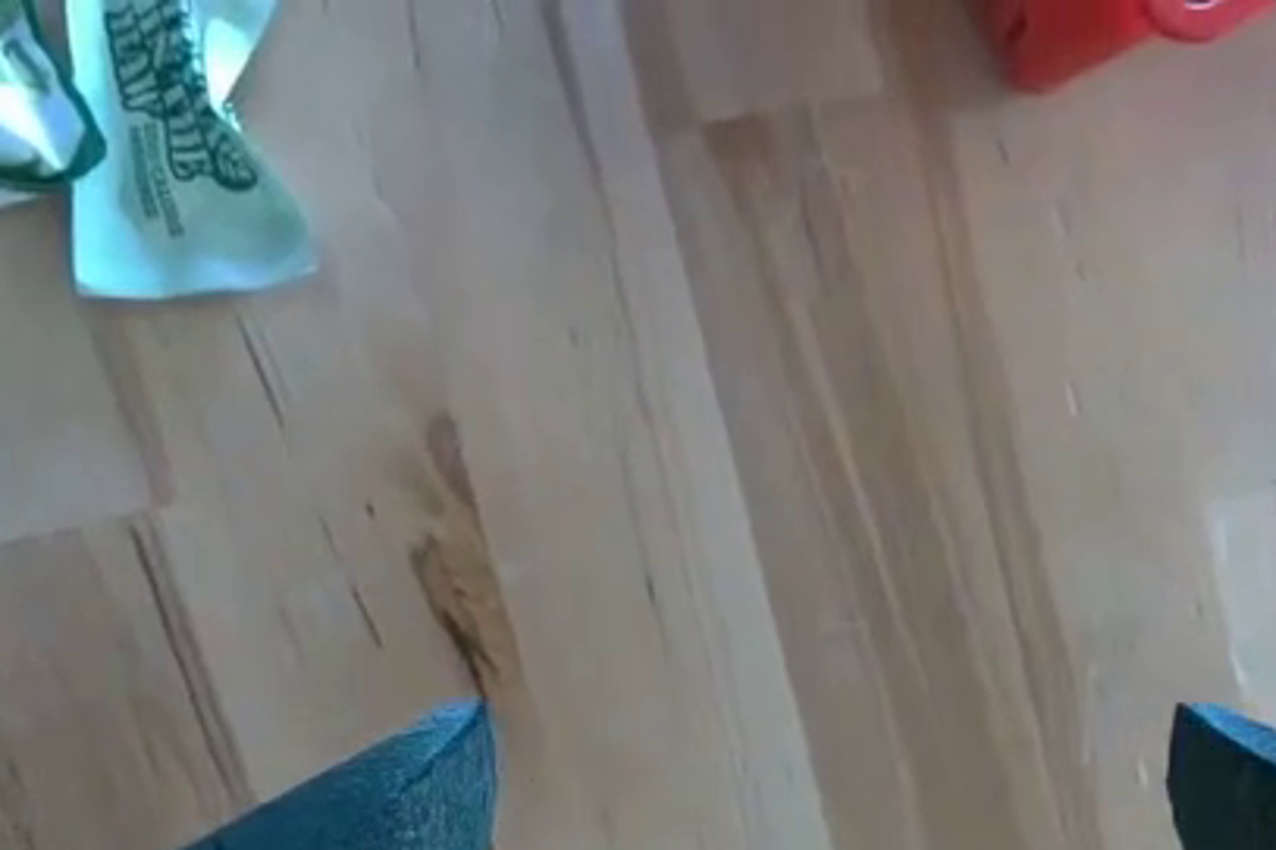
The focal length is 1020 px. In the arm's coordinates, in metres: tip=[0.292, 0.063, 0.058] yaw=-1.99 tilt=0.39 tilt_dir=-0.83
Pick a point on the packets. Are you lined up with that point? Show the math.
Packets: pixel (45, 142)
Where the gripper would land: (740, 672)
Gap right in the picture ≈ -0.106 m
Gap up in the picture ≈ 0.082 m
Picture right, in the arm's axes = (cos(yaw), sin(yaw)) = (cos(-1.99), sin(-1.99)) = (-0.407, -0.913)
Picture up, in the arm's axes = (-sin(yaw), cos(yaw)) = (0.913, -0.407)
Move = gap right · picture right + gap up · picture up = -0.106 · (-0.407, -0.913) + 0.082 · (0.913, -0.407) = (0.118, 0.063) m
New position = tip + move = (0.292, 0.063) + (0.118, 0.063) = (0.410, 0.126) m
Distance to move = √(0.118² + 0.063²) = 0.134 m
Lined up (within 0.02 m)? 0.134 ≥ 0.02, so no
